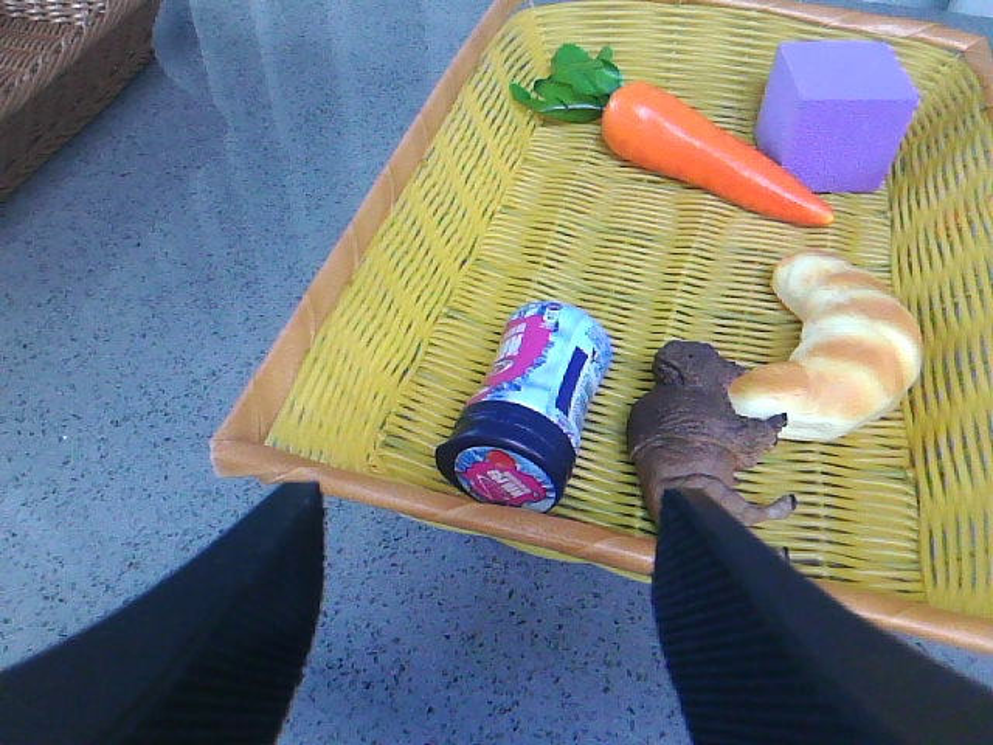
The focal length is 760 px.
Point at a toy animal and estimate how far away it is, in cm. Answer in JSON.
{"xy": [700, 429], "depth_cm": 29.9}
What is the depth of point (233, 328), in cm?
38.2
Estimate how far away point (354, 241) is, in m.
0.311
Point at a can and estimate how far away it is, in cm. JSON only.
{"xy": [536, 395], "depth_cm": 28.3}
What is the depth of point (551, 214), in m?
0.427
